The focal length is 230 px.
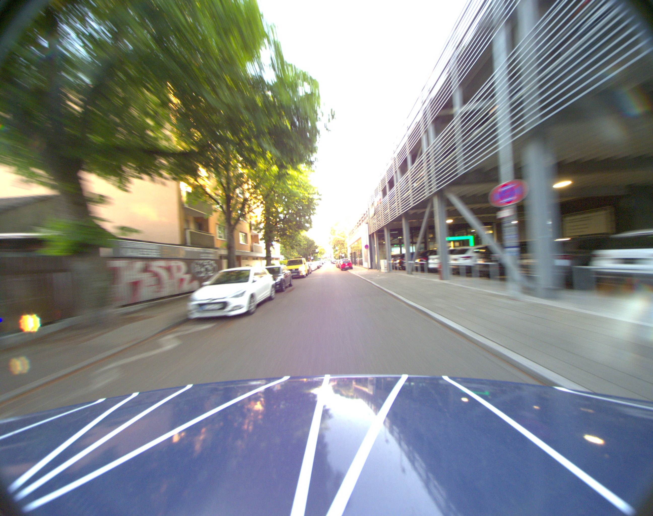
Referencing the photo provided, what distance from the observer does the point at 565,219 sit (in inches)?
791

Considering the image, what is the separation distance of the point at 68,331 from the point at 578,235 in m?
30.9

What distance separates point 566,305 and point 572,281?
1.56 meters

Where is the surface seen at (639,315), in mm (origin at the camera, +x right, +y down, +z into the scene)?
(6254, 1104, 4605)

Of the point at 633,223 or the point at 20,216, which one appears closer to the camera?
the point at 20,216

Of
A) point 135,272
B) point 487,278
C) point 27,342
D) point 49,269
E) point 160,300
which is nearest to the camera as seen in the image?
point 27,342

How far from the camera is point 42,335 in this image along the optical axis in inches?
216

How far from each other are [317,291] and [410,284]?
4797mm

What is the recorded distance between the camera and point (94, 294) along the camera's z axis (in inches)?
231

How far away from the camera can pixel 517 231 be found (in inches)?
1142

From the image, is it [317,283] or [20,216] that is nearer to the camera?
[20,216]

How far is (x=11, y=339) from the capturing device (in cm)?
506

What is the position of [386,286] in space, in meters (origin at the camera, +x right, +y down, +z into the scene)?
(3.12, 1.36, 12.11)

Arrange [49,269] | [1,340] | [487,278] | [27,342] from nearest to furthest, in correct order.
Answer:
1. [1,340]
2. [27,342]
3. [49,269]
4. [487,278]

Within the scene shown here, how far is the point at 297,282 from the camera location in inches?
725

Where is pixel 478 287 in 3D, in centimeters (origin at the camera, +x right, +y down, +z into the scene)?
(606, 107, 923)

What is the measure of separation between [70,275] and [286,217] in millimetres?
20699

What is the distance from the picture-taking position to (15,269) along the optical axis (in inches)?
201

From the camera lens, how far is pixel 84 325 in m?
5.79

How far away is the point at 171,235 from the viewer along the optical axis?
49.5 feet

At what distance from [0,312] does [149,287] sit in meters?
3.97

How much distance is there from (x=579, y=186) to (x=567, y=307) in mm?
15450
